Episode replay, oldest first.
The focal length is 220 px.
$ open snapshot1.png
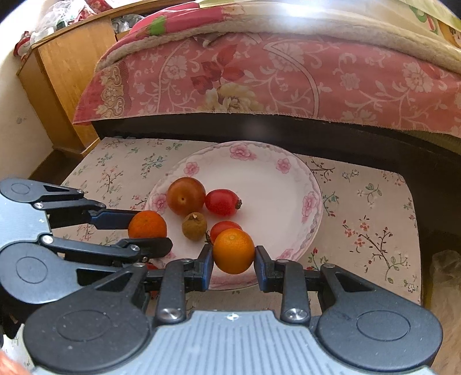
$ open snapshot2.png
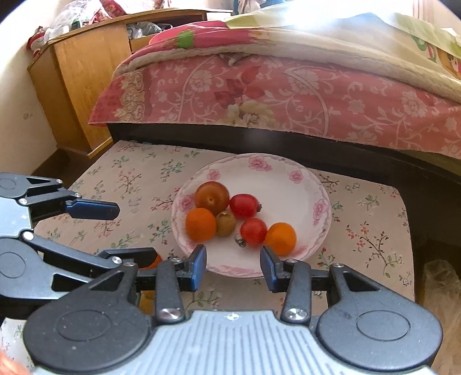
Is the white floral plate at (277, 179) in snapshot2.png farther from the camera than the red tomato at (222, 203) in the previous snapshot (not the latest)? Yes
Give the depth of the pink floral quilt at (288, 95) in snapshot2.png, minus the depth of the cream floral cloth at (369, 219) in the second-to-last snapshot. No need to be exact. 7cm
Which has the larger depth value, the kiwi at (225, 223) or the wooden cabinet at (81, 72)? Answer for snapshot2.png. The wooden cabinet
